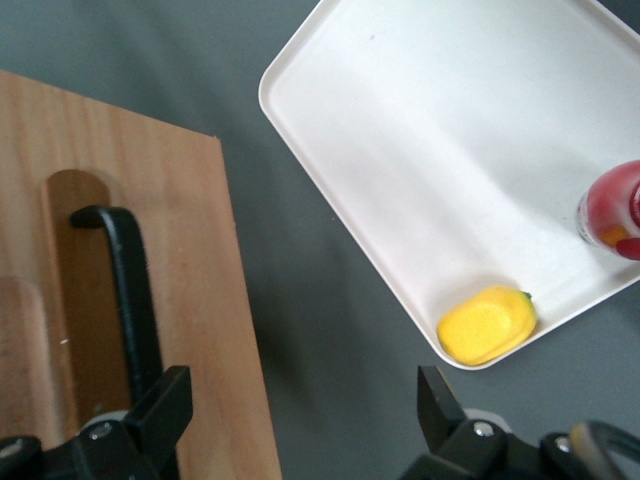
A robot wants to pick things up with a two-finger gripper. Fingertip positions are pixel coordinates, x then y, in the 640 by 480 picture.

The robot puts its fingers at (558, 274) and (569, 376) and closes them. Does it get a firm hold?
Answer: No

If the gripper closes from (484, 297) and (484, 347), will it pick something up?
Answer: No

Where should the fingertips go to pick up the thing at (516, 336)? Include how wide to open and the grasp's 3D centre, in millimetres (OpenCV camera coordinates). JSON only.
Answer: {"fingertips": [[461, 285], [515, 360]], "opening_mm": 73, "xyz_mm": [139, 69, 327]}

